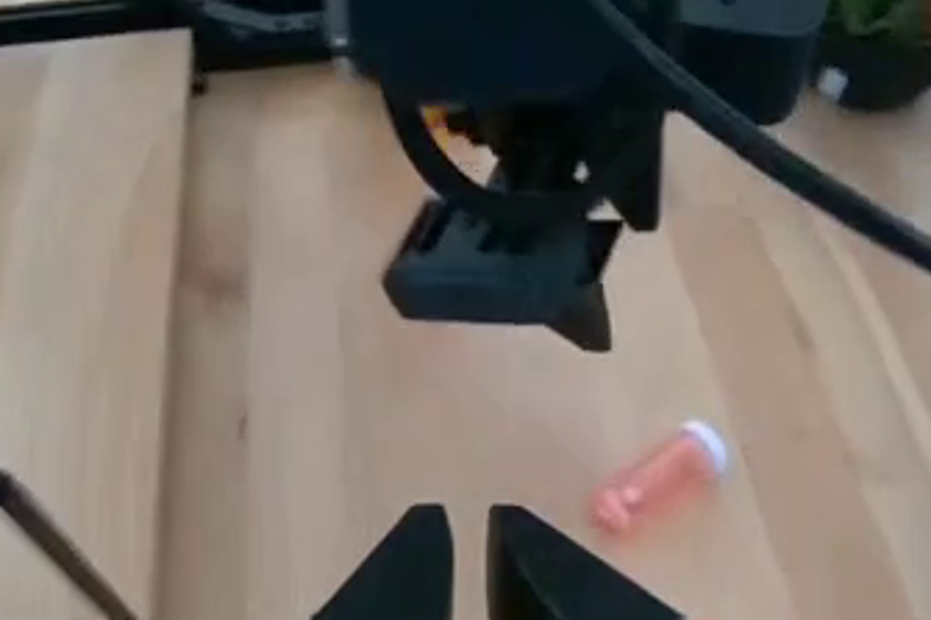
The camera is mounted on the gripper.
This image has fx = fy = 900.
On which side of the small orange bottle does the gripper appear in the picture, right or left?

left

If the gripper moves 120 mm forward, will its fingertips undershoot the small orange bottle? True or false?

true

